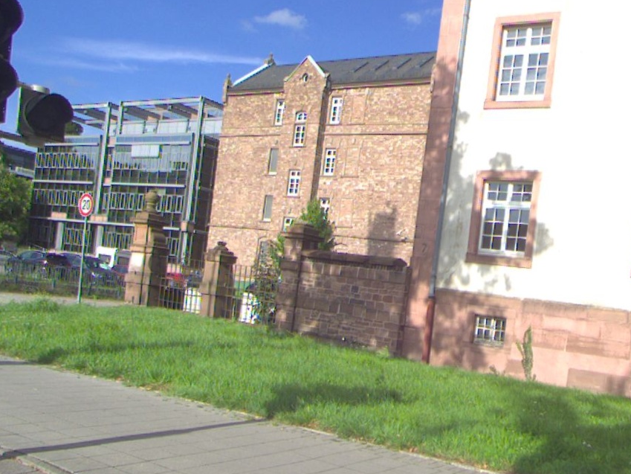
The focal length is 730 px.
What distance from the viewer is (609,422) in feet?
27.7

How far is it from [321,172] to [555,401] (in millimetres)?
51233

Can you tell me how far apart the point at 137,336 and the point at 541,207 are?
27.7 ft

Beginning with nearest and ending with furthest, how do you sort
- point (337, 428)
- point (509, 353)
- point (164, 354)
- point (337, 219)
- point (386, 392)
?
point (337, 428)
point (386, 392)
point (164, 354)
point (509, 353)
point (337, 219)

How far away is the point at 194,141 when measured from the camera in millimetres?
70762

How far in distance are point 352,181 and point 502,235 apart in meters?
38.8

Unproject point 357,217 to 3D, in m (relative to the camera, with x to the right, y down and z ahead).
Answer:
(3.27, -1.40, 57.17)

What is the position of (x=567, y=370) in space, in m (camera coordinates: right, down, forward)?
(5.14, 2.60, 14.32)

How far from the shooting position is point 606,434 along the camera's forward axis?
7547 mm

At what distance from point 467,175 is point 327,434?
1050 centimetres

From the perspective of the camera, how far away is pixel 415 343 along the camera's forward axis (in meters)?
16.8

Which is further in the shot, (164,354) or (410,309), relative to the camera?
(410,309)

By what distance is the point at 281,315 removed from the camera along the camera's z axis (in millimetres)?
19141

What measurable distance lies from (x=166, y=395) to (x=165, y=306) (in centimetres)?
1453

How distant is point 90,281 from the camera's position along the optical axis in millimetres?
33702

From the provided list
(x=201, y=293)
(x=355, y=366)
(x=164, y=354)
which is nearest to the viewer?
(x=164, y=354)

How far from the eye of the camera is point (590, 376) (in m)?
14.0

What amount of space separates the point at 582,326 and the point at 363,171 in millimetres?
43639

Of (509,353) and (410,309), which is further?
(410,309)

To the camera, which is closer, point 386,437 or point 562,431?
point 386,437

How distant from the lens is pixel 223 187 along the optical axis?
67578mm

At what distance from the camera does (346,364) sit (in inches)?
452

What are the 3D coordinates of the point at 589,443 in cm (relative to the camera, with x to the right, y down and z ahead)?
(263, 190, 665)
